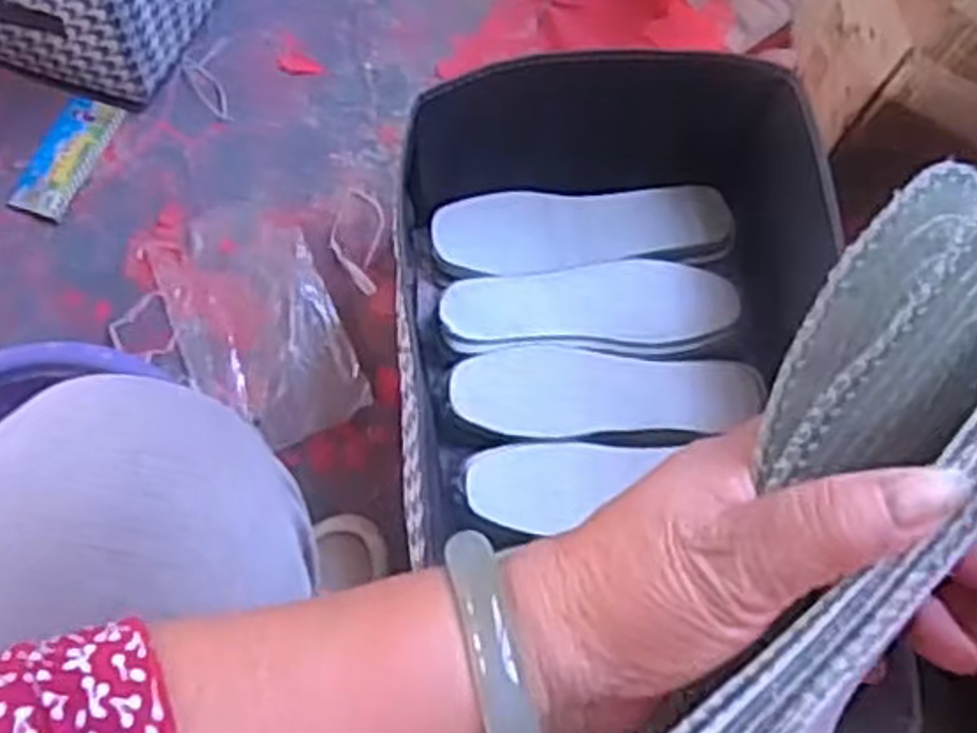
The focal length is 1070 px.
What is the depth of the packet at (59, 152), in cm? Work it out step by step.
Endpoints: (101, 102), (28, 215)
True size ≈ 12.1 cm
Size in pixels = √((101 − 28)² + (215 − 102)²) = 135 px
Distance = focal length × true size ÷ size in pixels = 1070 × 12.1 ÷ 135 = 95.9 cm
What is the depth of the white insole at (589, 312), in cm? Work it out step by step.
Endpoints: (438, 306), (741, 306)
True size ≈ 23.1 cm
Size in pixels = 741 − 438 = 303 px
Distance = focal length × true size ÷ size in pixels = 1070 × 23.1 ÷ 303 = 81.6 cm
